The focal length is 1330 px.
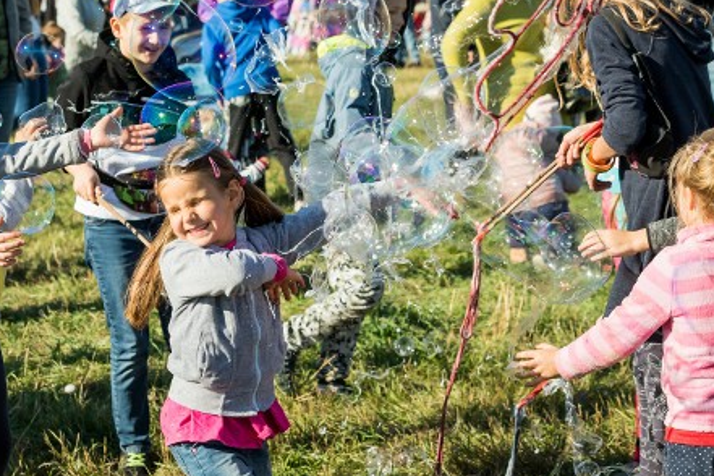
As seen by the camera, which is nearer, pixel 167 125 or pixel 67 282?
pixel 167 125

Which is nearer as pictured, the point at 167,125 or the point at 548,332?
the point at 167,125

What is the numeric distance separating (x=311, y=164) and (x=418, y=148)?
0.36 m

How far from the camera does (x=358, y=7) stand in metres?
5.09

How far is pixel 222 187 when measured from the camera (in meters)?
3.45

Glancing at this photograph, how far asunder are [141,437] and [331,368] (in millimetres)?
939

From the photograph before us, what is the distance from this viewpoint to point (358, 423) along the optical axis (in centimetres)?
492

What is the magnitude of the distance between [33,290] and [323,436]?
8.95 feet

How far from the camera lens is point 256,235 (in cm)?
357

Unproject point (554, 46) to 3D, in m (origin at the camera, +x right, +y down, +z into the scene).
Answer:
(0.63, -0.61, 4.25)

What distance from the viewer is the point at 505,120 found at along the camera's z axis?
12.3ft

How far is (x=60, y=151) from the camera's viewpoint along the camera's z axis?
3.72 metres

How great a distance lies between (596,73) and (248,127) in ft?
13.6

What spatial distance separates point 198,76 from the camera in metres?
7.29

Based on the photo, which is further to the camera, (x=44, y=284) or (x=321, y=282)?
(x=44, y=284)

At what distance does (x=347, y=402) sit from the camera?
513 centimetres

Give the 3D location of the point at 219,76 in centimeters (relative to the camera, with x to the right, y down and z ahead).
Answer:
(-69, -81, 665)

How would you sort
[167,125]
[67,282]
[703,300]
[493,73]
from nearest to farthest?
[703,300]
[167,125]
[493,73]
[67,282]

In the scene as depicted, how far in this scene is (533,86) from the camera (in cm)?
361

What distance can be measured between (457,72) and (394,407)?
1.34m

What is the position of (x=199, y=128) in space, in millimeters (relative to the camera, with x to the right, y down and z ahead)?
(-477, -332, 4033)

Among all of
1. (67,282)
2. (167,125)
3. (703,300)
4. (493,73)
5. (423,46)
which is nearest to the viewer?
(703,300)

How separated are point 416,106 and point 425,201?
0.44 metres
